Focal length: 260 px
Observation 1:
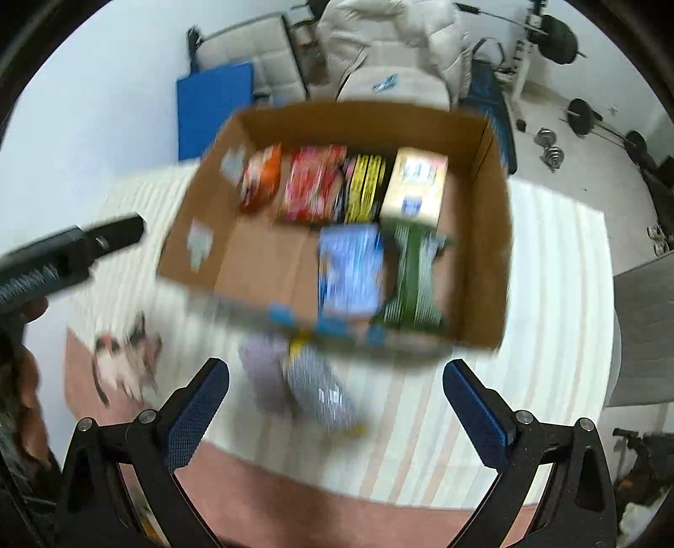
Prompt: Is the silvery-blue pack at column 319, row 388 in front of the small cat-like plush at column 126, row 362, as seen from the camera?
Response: Yes.

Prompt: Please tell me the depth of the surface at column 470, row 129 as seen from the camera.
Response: It's 235 millimeters away.

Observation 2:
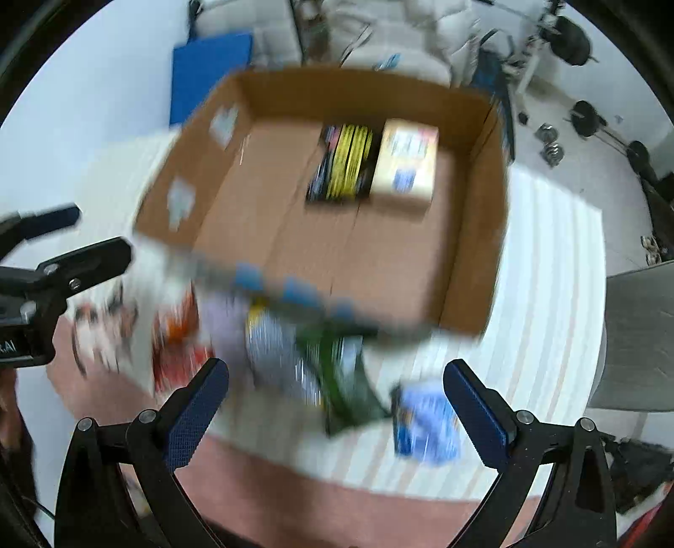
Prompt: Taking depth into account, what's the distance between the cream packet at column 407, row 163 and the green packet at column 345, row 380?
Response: 224 millimeters

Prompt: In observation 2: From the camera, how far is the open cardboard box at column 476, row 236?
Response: About 206 millimeters.

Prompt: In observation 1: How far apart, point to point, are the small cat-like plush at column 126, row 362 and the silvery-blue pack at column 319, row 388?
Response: Roughly 372 millimeters.

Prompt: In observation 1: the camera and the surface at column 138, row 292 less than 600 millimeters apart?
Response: Yes.

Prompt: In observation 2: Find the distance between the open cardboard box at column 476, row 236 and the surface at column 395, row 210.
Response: Around 91 millimeters.

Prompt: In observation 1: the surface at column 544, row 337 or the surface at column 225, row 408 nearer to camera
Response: Going with the surface at column 544, row 337.

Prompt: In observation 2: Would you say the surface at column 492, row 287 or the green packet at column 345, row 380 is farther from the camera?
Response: Farther: the green packet at column 345, row 380

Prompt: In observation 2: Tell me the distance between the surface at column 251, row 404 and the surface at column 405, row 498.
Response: Just about 206 millimeters.

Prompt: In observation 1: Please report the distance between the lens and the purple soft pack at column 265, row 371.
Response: Looks like 284 millimeters.

